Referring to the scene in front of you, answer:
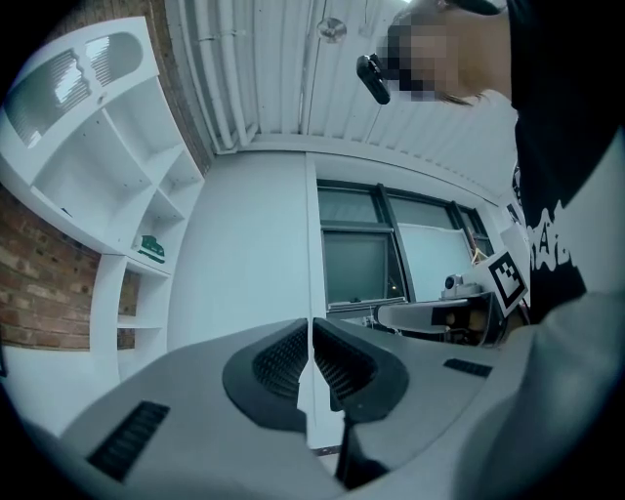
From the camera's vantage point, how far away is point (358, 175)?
1.704 metres

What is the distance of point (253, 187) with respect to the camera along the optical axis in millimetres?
1239

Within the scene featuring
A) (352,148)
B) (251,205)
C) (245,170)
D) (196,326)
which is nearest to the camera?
(196,326)

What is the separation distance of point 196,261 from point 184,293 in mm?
252

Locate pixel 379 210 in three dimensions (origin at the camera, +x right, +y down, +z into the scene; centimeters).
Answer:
(88.0, -49.1, 180.0)

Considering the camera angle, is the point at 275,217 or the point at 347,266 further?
the point at 347,266

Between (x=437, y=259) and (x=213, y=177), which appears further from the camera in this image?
(x=437, y=259)

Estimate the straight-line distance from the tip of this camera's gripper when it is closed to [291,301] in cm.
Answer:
85.6

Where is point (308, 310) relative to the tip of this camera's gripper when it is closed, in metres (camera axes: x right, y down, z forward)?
(-0.033, 0.342, 0.783)

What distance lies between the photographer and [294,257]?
102.1 cm

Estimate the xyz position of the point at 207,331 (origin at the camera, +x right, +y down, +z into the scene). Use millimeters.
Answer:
(-676, 543, 761)

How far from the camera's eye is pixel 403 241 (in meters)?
1.563

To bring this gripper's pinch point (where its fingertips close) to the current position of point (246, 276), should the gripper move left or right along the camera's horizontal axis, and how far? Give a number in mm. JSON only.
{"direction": "left", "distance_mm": 446}

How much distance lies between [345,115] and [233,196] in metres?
1.455

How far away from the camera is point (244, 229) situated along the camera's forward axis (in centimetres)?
106.3

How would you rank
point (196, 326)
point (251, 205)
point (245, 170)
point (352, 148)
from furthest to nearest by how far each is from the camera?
point (352, 148), point (245, 170), point (251, 205), point (196, 326)

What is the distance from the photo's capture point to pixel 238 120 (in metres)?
0.929

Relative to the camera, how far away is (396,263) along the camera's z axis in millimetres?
1410

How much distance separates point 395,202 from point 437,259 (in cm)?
95.4

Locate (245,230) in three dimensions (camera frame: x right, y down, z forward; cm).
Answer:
(-50.4, -12.9, 106.0)

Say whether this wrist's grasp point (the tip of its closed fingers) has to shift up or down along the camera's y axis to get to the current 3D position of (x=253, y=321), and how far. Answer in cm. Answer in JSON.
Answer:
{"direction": "down", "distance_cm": 40.7}

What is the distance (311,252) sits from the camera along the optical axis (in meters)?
1.040

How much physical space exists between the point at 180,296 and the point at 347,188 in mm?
2066

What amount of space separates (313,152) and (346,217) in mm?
842

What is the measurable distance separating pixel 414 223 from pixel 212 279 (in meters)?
2.334

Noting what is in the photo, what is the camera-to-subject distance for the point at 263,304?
0.876 metres
